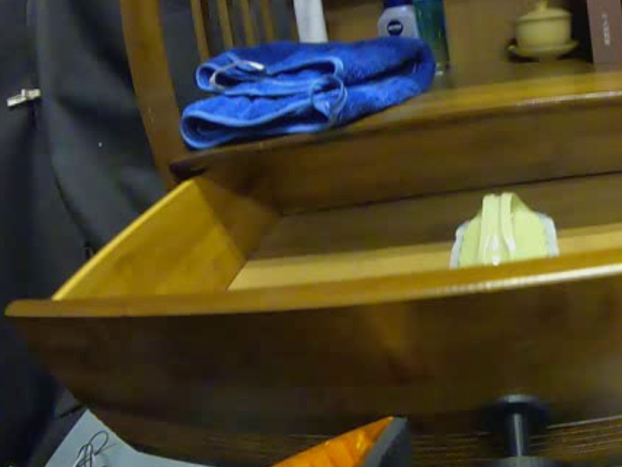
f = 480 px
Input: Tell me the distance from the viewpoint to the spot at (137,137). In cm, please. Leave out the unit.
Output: 119.6
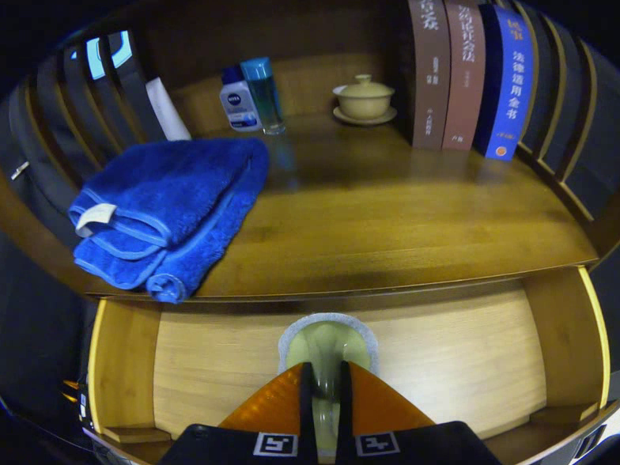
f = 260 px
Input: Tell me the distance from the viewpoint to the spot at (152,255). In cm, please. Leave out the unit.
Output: 17.3
